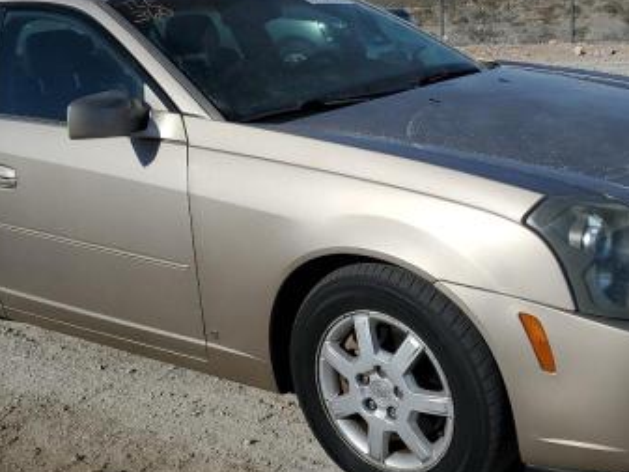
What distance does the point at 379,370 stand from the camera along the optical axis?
3.28 meters

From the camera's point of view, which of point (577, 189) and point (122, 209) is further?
point (122, 209)

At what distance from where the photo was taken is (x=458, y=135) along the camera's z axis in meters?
3.48

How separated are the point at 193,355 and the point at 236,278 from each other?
449 mm

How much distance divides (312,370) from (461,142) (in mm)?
874

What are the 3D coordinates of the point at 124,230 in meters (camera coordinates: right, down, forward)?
(-0.68, -0.02, 3.87)

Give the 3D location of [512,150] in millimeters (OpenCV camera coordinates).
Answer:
(618, -268, 3336)

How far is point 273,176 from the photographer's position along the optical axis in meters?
3.48

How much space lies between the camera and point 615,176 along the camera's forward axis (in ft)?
10.4

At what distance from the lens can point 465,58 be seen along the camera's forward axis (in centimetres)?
474

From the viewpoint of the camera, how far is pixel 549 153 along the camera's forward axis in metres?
3.31

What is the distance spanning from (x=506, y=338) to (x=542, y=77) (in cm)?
182

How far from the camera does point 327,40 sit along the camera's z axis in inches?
172

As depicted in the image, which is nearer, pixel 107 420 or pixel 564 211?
pixel 564 211

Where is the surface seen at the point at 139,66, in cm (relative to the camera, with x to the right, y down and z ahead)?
(-64, -62, 395)

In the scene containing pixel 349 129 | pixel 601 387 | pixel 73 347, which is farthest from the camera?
pixel 73 347

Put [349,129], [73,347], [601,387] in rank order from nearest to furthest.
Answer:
[601,387]
[349,129]
[73,347]

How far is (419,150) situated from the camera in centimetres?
333

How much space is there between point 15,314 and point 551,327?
2578mm

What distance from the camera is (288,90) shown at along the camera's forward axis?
3967 millimetres

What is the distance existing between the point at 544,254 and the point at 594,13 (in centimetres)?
3660

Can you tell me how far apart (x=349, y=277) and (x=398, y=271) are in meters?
0.17

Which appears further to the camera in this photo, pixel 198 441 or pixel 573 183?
pixel 198 441
